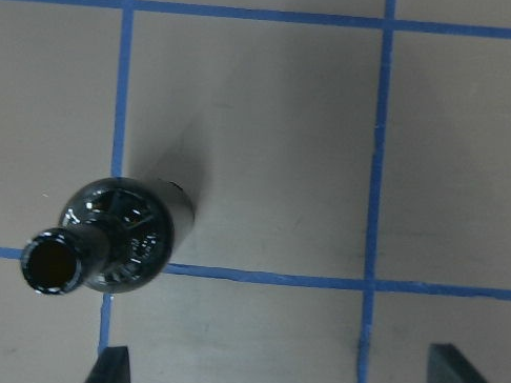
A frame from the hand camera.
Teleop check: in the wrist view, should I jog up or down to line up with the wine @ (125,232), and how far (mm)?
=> 17 mm up.
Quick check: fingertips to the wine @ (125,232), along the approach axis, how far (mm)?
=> Around 118 mm.
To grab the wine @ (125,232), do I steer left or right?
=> Left.
